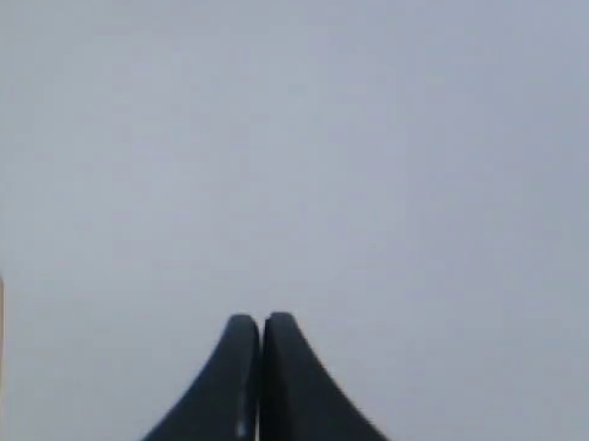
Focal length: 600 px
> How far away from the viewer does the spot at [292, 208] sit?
669 mm
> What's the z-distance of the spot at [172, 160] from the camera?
650 mm
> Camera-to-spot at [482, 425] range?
713 mm
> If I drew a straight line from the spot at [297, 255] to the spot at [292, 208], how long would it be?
54 mm
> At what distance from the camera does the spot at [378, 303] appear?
689 mm
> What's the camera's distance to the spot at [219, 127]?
650 mm
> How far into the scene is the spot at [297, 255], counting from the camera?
675 mm
